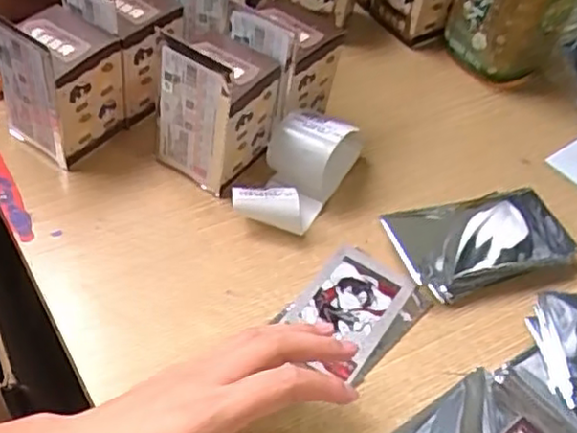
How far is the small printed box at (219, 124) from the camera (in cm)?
53.4
